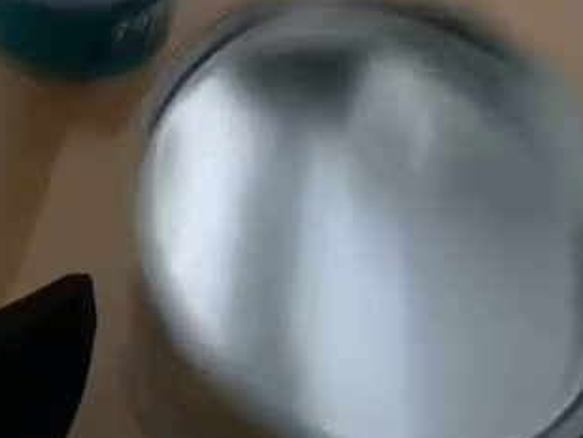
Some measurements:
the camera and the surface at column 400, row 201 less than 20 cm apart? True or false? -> true
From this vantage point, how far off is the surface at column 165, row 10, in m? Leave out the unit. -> 0.193
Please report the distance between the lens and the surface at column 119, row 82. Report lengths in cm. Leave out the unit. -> 19.6
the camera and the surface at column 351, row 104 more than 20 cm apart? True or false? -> false
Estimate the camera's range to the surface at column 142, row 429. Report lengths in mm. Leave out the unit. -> 154
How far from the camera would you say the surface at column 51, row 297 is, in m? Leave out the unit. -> 0.093
